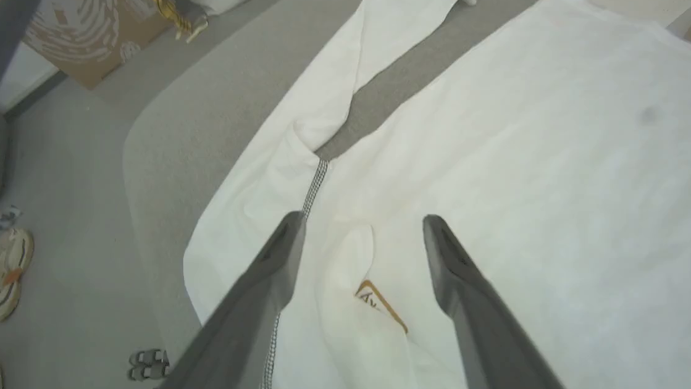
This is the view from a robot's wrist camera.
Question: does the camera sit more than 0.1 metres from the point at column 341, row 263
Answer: Yes

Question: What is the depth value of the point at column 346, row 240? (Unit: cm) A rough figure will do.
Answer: Approx. 20 centimetres

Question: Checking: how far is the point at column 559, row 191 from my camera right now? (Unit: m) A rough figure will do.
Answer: Approx. 0.17 metres

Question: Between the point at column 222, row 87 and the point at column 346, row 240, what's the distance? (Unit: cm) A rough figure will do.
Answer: Approx. 22 centimetres

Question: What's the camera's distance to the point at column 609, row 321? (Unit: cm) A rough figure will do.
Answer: Approx. 14 centimetres

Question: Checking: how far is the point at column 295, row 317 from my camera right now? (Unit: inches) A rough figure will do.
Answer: Approx. 7 inches

